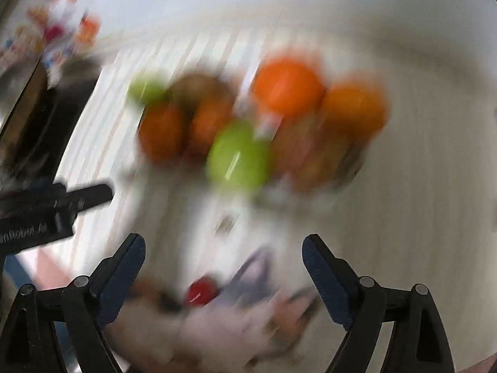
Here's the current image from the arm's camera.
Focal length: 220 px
If someone accidentally deleted half the image and the smaller orange seen at (x=354, y=104) survived, which half went, left or right?
left

Compared with the smaller orange seen at (x=354, y=104), does the green fruit seen at (x=239, y=160) have more room between it and the photo's top edge?
yes

Rotate the picture 90 degrees anticlockwise: which edge, bottom or top, is the smaller orange seen at (x=354, y=104) now closer to?
top

Reading the picture as a north-up map, is the smaller orange seen at (x=354, y=104) further north than the green fruit seen at (x=239, y=160)?
yes

